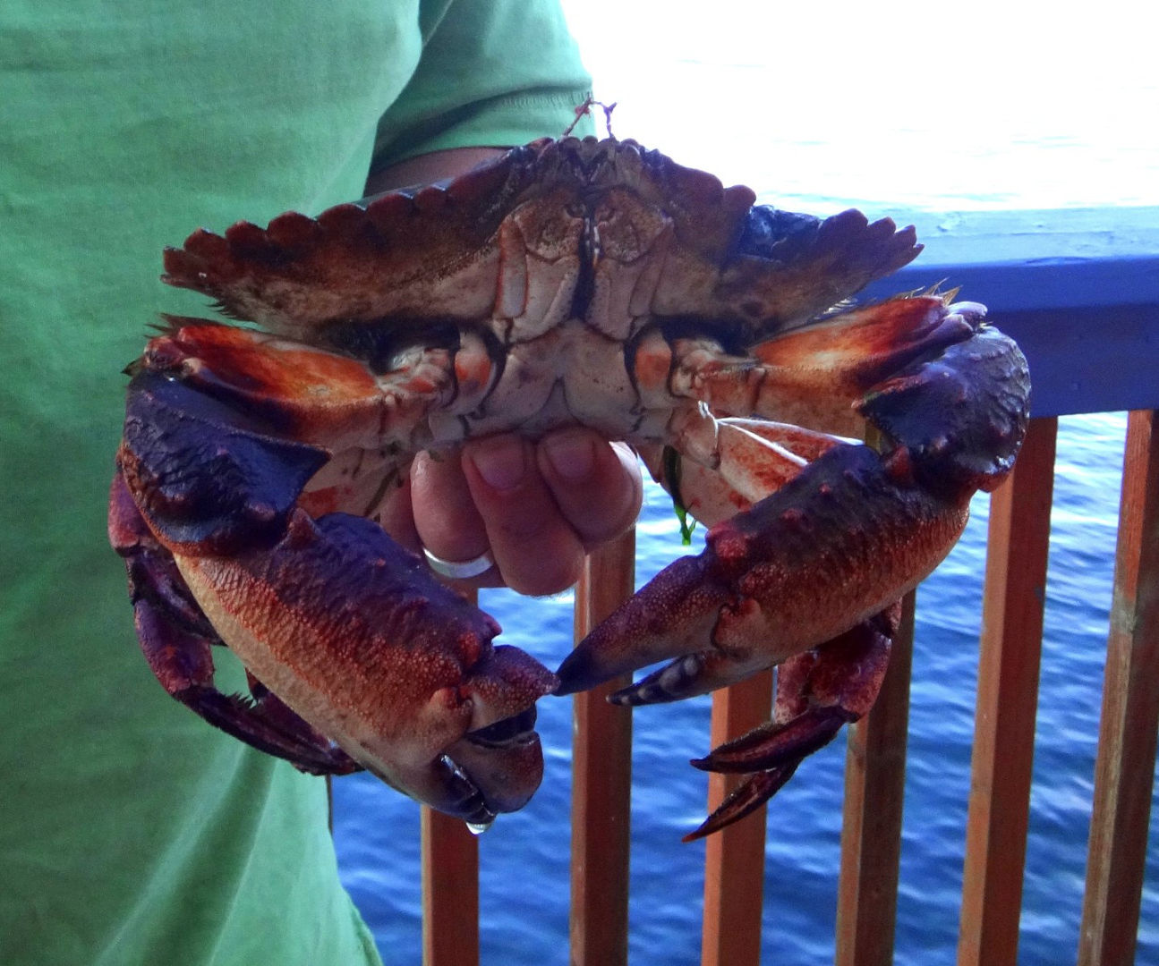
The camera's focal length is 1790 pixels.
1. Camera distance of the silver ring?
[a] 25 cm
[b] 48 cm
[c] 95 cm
[b]
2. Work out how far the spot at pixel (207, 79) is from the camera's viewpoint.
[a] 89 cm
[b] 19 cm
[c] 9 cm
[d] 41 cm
[d]
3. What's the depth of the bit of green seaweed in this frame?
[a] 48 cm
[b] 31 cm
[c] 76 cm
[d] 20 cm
[a]
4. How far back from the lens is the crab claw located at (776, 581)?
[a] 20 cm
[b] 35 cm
[b]
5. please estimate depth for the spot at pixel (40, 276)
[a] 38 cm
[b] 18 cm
[a]
